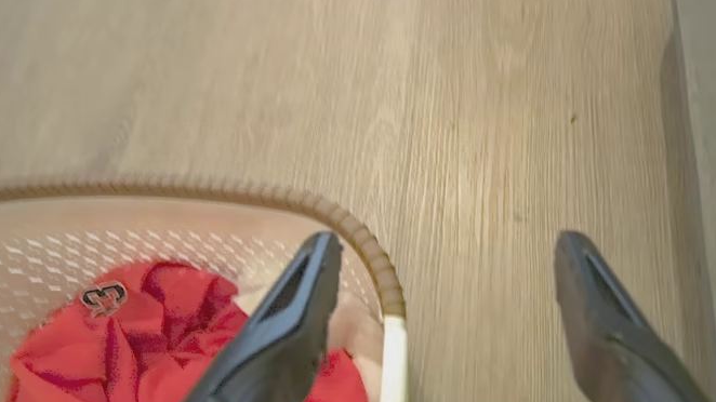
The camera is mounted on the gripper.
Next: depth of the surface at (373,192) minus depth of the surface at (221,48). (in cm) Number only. -11
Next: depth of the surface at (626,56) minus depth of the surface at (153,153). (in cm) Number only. -9
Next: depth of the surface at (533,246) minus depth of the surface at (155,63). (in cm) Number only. -18
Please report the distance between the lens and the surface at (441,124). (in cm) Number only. 42
